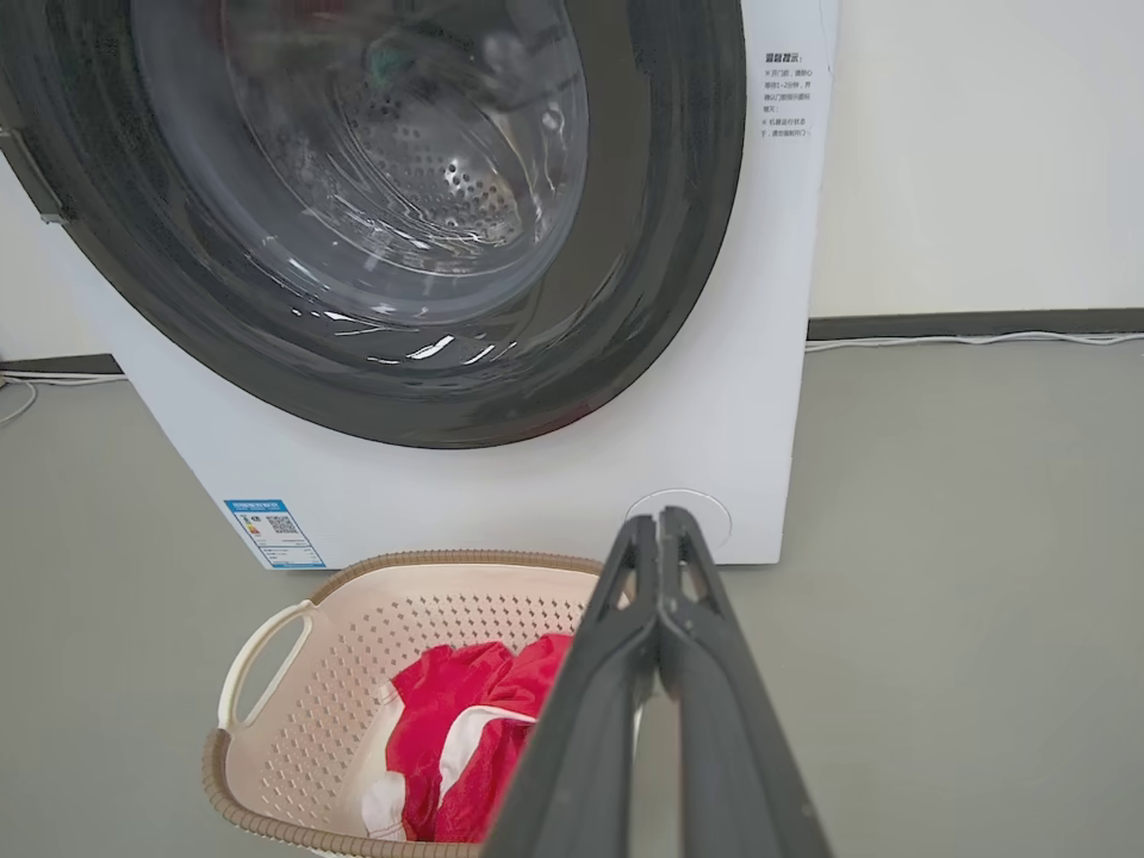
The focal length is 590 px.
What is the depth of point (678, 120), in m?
0.337
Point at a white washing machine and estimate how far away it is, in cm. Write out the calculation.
Location: (435, 212)
Opposite edges: (74, 284), (808, 284)
Size in the image = 808 − 74 = 734 px
True size ≈ 57.2 cm
Distance = focal length × true size ÷ size in the image = 590 × 57.2 ÷ 734 = 46.0 cm
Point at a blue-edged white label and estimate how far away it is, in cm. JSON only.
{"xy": [265, 520], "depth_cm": 61.9}
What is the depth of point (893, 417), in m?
0.829
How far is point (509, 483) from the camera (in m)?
0.569
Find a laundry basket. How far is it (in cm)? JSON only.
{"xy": [408, 603], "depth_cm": 53.9}
